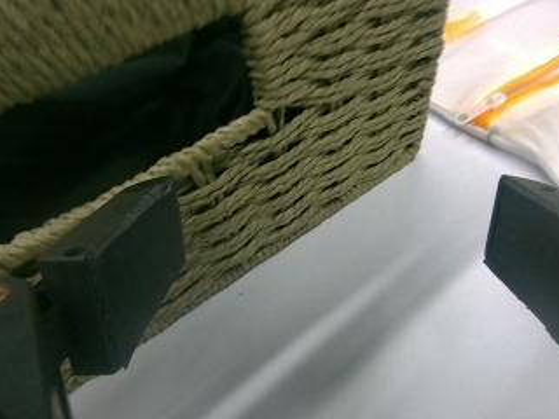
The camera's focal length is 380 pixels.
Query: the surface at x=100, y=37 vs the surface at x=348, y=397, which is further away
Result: the surface at x=348, y=397
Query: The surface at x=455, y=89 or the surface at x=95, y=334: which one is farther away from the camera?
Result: the surface at x=455, y=89
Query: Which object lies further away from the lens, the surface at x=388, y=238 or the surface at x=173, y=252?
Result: the surface at x=388, y=238
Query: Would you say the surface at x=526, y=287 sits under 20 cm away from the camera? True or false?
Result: true
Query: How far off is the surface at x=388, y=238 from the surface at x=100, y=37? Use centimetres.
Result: approximately 12.7 cm
